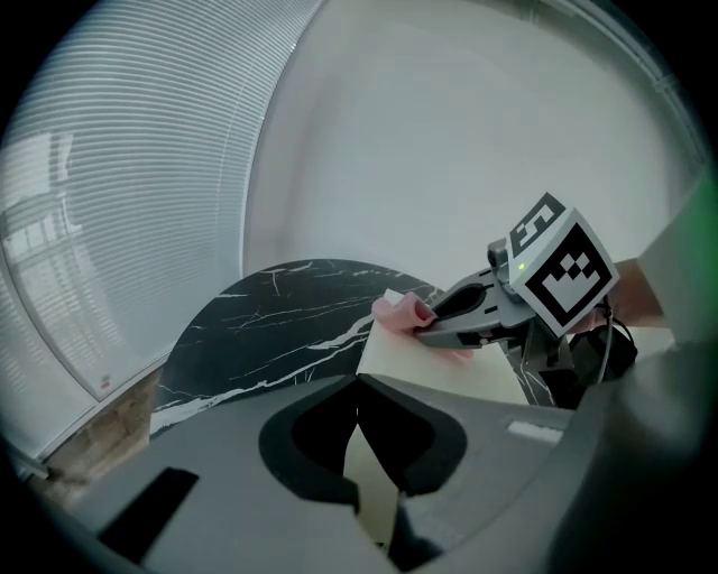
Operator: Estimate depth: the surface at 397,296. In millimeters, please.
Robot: The surface at 397,296 sits 304 mm from the camera.
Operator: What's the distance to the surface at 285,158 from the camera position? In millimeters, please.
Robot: The distance between the lens and the surface at 285,158 is 796 mm.
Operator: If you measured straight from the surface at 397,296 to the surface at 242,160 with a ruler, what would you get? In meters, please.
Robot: The segment joining the surface at 397,296 and the surface at 242,160 has a length of 0.955 m.
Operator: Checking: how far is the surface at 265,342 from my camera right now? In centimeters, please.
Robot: From where the picture was taken, the surface at 265,342 is about 19.8 cm away.
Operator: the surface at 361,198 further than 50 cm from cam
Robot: yep
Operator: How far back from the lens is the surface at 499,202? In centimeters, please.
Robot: The distance from the camera to the surface at 499,202 is 60.8 cm.
